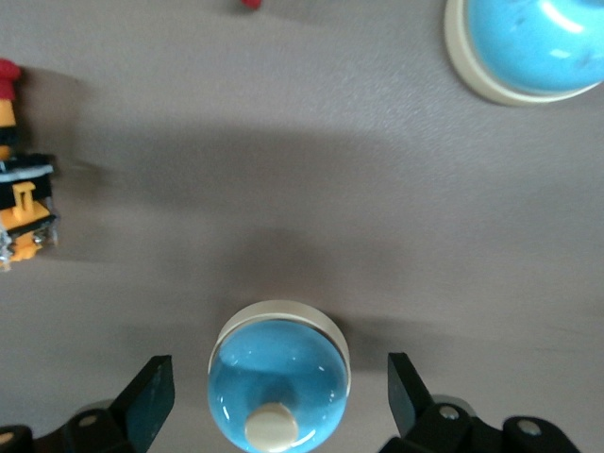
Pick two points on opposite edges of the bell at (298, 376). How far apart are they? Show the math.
Real size: about 5.9 cm
Edge pixels: (208, 376), (351, 376)
Apparent size = 351 - 208 = 143 px
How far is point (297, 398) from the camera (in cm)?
13.7
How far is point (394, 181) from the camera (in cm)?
14.8
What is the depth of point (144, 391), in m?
0.123
